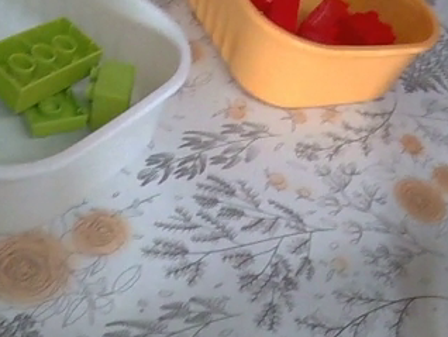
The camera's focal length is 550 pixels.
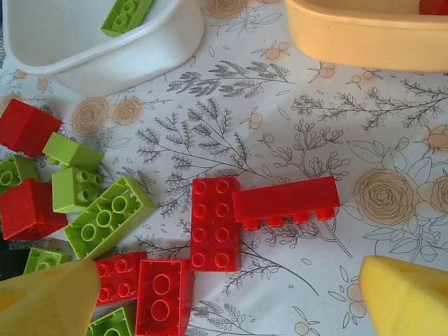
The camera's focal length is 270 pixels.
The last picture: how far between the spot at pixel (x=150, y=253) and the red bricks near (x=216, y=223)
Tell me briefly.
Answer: About 6.6 cm, straight-line.
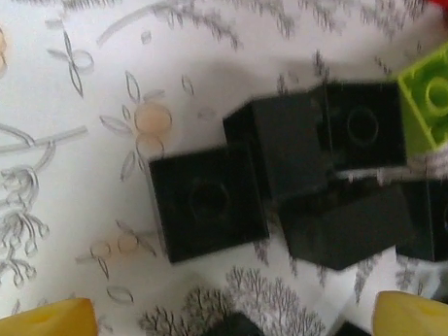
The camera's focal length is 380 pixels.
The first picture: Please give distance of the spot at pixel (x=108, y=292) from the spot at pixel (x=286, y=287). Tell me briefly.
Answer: About 9.7 cm.
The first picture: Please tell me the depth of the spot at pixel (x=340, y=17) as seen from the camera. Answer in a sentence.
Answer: It's roughly 44.3 cm from the lens.
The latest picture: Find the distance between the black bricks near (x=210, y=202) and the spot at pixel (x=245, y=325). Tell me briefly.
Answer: Around 4.3 cm.
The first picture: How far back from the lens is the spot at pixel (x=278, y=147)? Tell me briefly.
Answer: Close to 37.6 cm.
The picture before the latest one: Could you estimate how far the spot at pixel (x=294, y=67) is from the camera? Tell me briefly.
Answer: 22.3 cm or so.
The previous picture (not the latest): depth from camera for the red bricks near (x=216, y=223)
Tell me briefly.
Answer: Somewhere near 18.5 cm.
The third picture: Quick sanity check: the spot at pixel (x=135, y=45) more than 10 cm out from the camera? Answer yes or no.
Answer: Yes.
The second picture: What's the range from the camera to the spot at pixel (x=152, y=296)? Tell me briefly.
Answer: Roughly 18.4 cm from the viewpoint.
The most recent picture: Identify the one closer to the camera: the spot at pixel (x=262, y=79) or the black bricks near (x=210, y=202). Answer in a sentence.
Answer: That would be the black bricks near (x=210, y=202).
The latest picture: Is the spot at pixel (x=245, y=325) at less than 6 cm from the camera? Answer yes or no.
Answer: No.
